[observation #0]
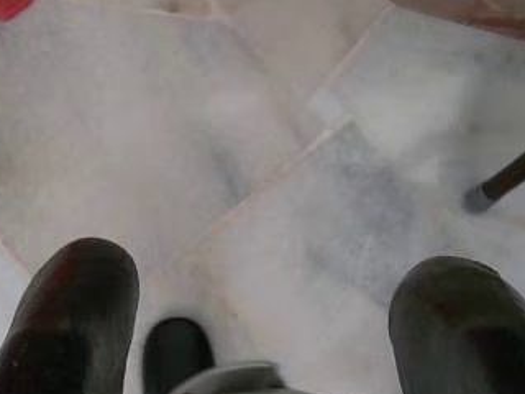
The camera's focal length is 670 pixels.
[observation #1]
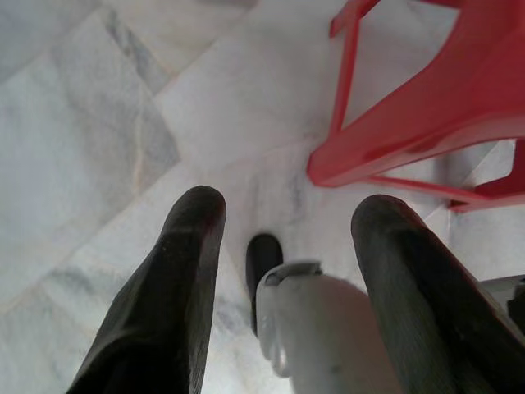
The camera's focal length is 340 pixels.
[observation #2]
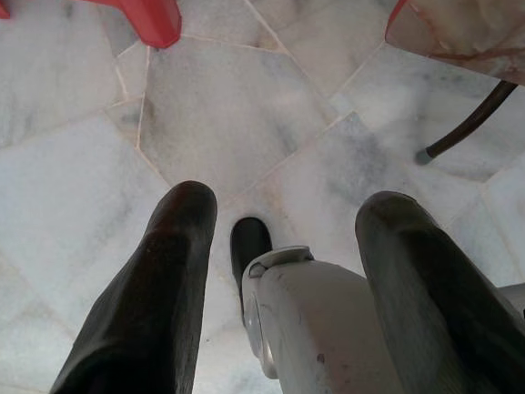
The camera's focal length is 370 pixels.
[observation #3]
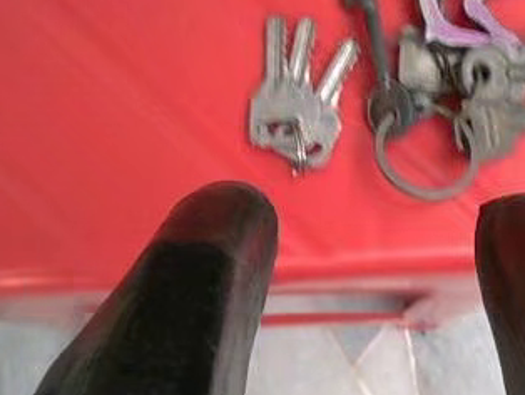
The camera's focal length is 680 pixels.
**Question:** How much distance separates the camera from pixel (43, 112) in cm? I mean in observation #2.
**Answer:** Roughly 64.1cm from the viewpoint.

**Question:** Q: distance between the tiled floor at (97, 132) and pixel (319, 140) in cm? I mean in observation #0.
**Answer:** 22.0cm

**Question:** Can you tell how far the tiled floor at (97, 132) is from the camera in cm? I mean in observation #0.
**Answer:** I'd estimate 65.7cm.

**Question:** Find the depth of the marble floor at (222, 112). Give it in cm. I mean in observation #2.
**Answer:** Roughly 65.6cm from the viewpoint.

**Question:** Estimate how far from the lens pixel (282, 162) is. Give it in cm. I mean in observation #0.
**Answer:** Looks like 67.9cm.

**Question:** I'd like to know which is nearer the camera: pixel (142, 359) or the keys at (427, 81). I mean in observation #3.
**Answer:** That's pixel (142, 359).

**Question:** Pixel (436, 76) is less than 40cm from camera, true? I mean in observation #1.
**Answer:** yes

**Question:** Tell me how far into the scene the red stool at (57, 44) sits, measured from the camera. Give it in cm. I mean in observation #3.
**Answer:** Maybe 24.6cm.

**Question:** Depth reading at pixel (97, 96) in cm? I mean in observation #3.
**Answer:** The camera is 24.2cm from pixel (97, 96).

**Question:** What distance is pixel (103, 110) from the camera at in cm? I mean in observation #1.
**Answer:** Maybe 65.2cm.

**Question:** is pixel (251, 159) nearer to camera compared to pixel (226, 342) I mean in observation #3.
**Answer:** no

